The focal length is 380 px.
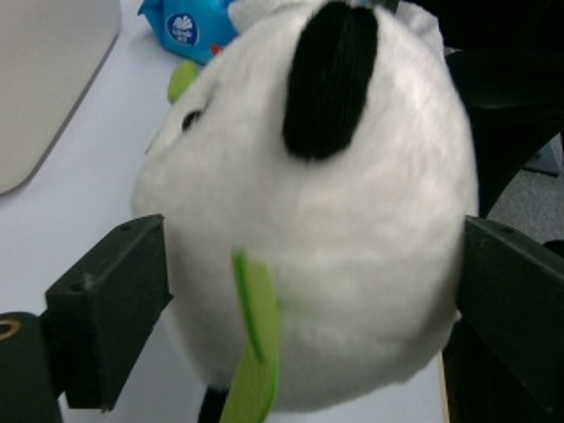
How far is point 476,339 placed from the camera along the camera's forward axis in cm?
34.7

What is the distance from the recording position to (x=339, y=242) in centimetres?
8.7

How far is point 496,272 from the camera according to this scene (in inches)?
3.35

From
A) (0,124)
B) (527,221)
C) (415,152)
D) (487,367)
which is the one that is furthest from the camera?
(527,221)

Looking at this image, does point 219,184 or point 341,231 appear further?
point 219,184

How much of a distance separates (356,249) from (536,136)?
42.7 cm

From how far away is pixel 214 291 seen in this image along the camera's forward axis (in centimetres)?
9.8

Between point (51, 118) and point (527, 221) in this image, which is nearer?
point (51, 118)

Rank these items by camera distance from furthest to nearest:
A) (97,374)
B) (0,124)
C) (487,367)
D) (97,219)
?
(487,367) > (97,219) > (0,124) > (97,374)

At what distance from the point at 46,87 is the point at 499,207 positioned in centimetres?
132.6

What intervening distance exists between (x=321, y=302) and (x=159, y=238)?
0.139 feet

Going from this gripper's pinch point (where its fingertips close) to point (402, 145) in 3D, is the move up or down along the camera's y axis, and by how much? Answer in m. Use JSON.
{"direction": "up", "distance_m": 0.022}

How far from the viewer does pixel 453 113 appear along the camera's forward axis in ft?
0.312

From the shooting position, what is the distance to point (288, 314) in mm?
90

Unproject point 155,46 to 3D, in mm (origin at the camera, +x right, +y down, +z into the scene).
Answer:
(-125, -163, 375)

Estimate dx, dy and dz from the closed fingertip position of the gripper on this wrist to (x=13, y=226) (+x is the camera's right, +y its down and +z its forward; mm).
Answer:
(-190, 3, 141)

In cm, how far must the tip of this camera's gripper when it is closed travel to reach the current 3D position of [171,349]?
15.5

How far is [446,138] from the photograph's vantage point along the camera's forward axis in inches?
3.63

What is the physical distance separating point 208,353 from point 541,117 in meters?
0.402

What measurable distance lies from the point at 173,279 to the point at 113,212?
18.6 cm

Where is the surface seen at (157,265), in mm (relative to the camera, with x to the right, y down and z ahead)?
(-31, 13, 93)

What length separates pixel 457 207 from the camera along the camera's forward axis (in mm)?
95

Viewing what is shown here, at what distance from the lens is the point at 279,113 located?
3.38 inches

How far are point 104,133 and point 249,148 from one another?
252mm

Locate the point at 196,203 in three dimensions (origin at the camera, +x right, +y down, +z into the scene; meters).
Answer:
(-0.021, -0.002, 0.095)

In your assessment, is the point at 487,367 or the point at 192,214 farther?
the point at 487,367

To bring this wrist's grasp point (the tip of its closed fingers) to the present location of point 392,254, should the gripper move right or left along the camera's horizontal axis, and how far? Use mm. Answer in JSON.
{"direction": "right", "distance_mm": 18}
